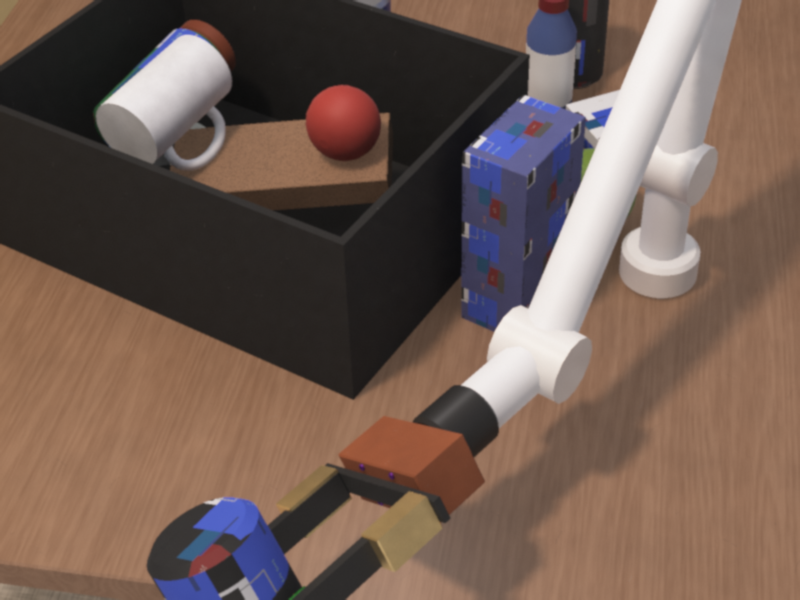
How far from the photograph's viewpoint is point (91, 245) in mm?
1254

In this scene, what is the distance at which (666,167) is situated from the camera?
3.855ft

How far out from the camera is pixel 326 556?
1062 millimetres

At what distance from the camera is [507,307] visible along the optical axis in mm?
1205

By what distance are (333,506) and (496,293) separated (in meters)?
0.292

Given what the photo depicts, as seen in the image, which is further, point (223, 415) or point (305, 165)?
point (305, 165)

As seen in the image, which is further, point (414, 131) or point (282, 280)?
point (414, 131)

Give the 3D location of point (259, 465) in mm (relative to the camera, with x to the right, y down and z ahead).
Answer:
(-112, 132, 1129)

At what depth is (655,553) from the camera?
1.057m

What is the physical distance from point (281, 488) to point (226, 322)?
0.567 feet

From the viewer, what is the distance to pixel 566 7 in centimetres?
139.1

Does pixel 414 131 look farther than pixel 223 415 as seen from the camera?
Yes

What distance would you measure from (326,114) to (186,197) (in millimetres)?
161

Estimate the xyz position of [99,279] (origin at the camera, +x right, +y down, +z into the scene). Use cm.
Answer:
(-27.3, -1.9, 128.1)

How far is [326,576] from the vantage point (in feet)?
2.880

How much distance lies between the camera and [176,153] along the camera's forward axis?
4.286ft

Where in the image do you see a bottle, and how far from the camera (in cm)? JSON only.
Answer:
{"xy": [551, 53], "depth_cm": 140.8}

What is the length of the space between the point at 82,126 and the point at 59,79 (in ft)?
0.214
